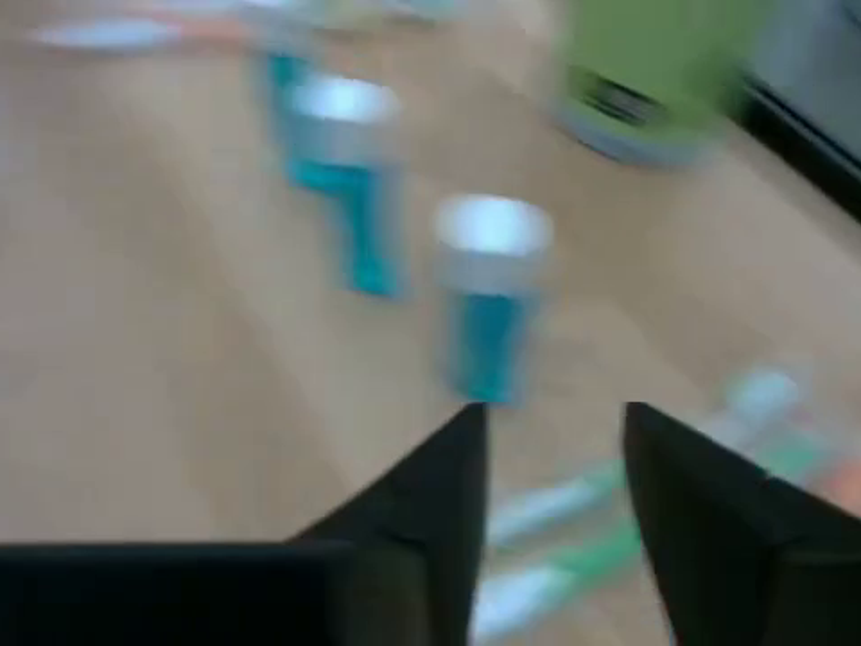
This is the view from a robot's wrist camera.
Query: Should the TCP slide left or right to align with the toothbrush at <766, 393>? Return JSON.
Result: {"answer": "right"}
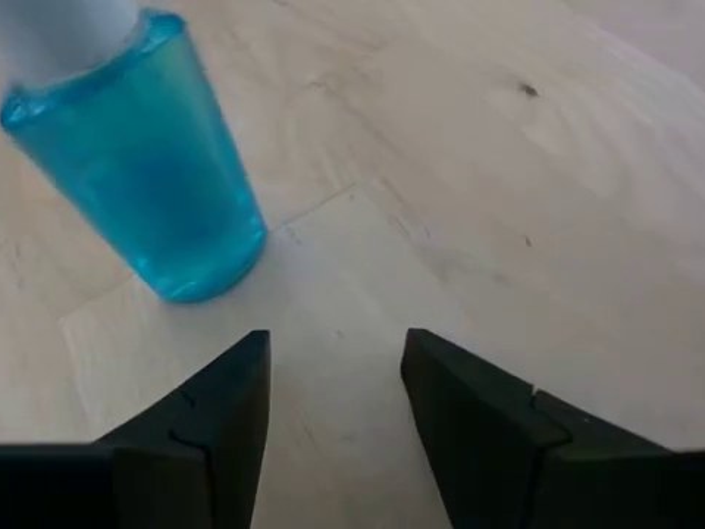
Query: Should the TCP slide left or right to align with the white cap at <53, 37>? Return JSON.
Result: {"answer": "left"}
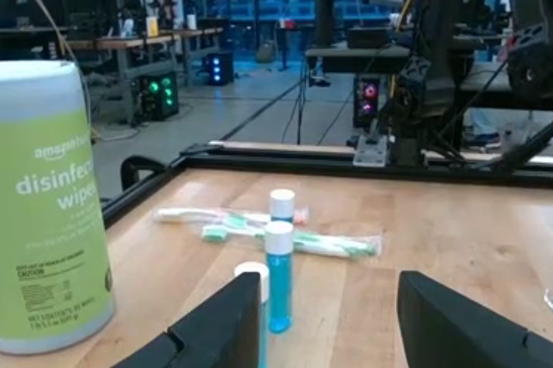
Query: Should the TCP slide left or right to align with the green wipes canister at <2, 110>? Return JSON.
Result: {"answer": "left"}
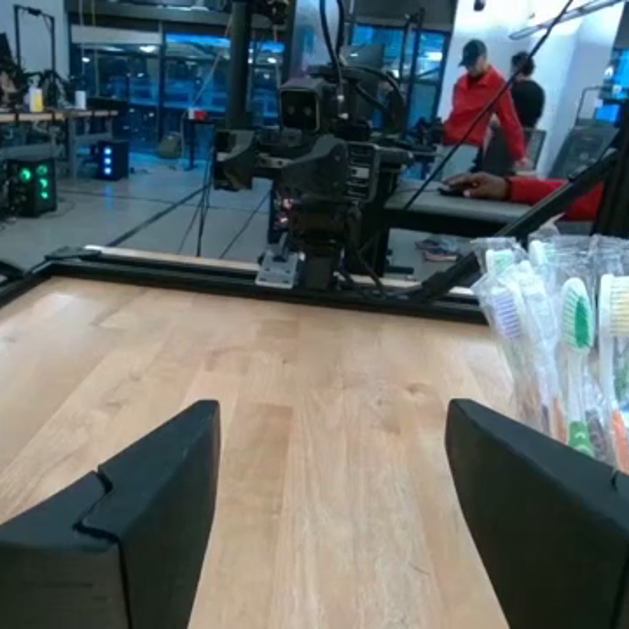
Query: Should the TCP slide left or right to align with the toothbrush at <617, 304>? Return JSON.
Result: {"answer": "right"}
